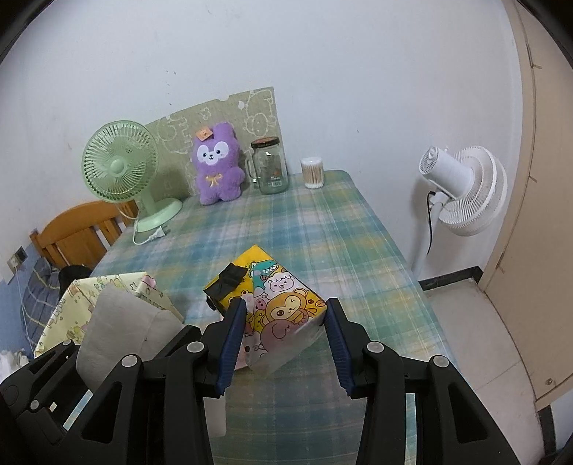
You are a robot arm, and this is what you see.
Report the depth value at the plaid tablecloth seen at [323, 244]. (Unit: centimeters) Roughly 38.0 cm
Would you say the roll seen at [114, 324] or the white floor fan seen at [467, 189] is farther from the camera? The white floor fan
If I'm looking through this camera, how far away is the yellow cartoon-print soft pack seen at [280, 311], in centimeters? Roughly 11.2 cm
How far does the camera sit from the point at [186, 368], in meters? Roughly 0.061 m
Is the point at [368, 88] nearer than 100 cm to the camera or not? Yes
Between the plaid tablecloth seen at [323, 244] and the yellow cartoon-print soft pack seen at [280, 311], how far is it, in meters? Roughly 0.278 m
